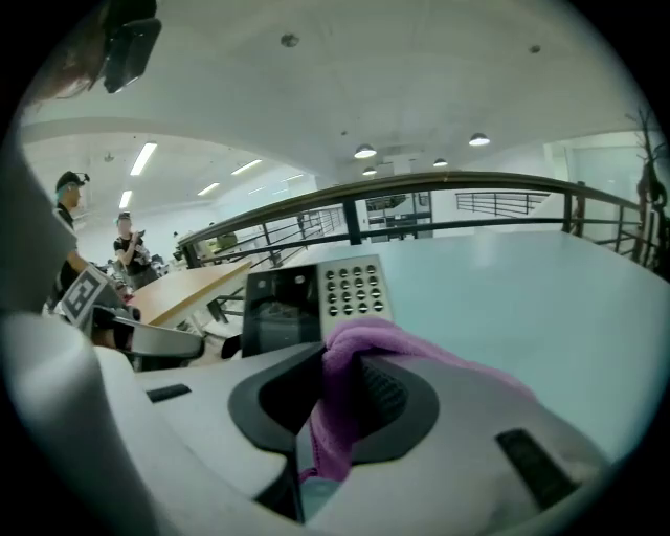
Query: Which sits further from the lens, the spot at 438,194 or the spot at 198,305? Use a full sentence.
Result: Of the spot at 198,305 and the spot at 438,194, the more distant from the viewpoint is the spot at 438,194.
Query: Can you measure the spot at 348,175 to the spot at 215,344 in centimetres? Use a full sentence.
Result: The Euclidean distance from the spot at 348,175 to the spot at 215,344 measures 648.3 cm.
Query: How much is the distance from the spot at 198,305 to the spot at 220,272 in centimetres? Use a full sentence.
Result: The spot at 220,272 lies at a distance from the spot at 198,305 of about 23.0 cm.
